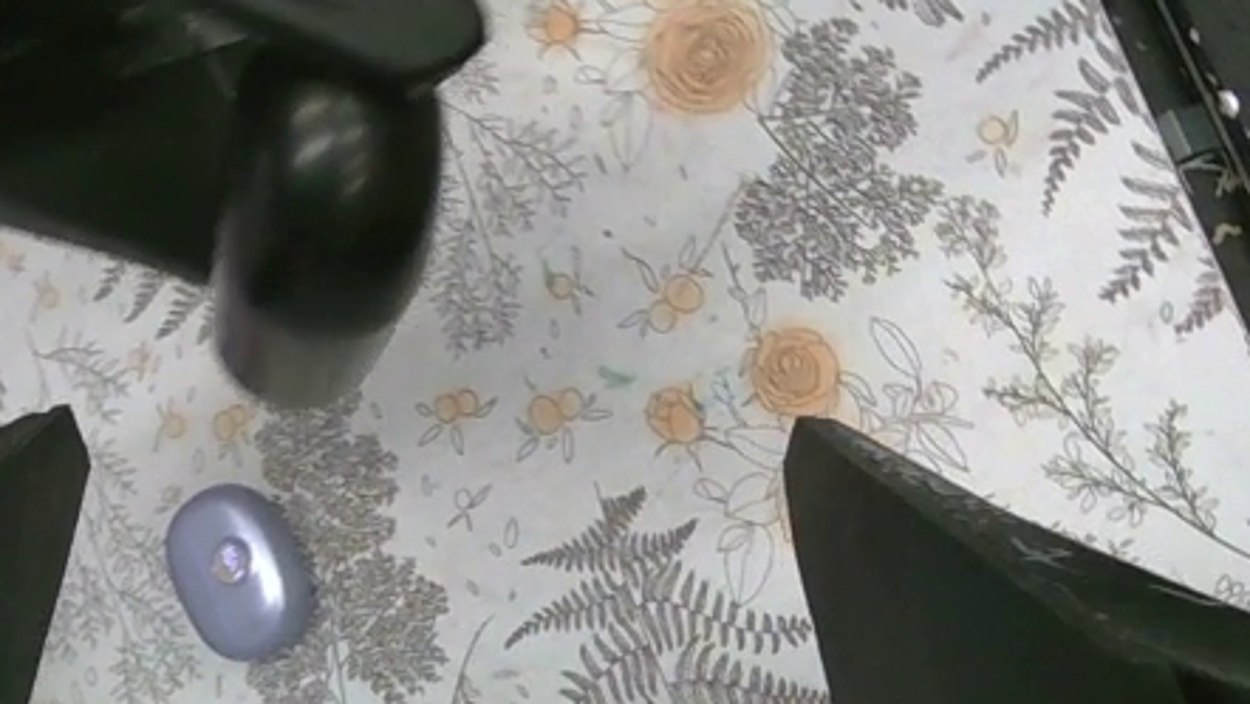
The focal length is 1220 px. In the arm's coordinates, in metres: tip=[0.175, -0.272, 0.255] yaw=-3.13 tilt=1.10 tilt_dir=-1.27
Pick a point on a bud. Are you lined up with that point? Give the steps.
Bud: pixel (238, 572)
Where the gripper would land if it went straight down: (829, 467)
Gap right in the picture: about -0.197 m
Gap up in the picture: about -0.037 m
Picture right, in the arm's axes = (cos(yaw), sin(yaw)) = (cos(-3.13), sin(-3.13)) = (-1.000, -0.012)
Picture up, in the arm's axes = (-sin(yaw), cos(yaw)) = (0.012, -1.000)
Move = gap right * picture right + gap up * picture up = -0.197 * (-1.000, -0.012) + (-0.037) * (0.012, -1.000) = (0.197, 0.039) m
Goal = tip + move = (0.175, -0.272) + (0.197, 0.039) = (0.372, -0.233) m
Distance to move = sqrt(0.197^2 + 0.039^2) = 0.201 m
Lined up (within 0.02 m)? 0.201 >= 0.02, so no
